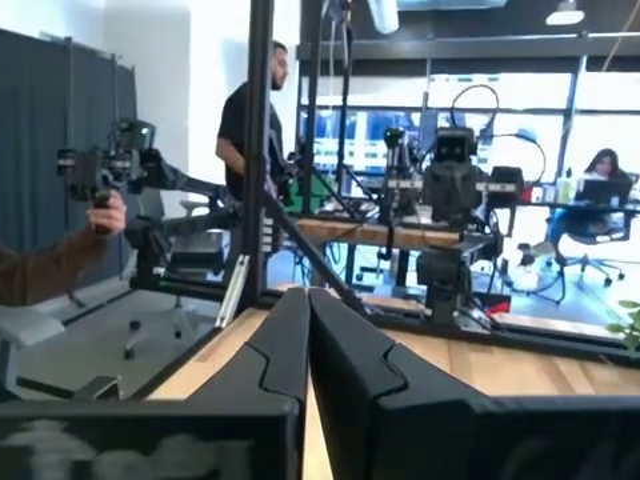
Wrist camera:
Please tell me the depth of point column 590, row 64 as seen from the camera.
approx. 4.05 metres
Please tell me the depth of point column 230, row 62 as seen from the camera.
approx. 3.83 metres
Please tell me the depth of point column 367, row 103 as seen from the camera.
approx. 4.32 metres
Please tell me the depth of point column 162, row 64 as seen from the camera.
approx. 3.29 metres
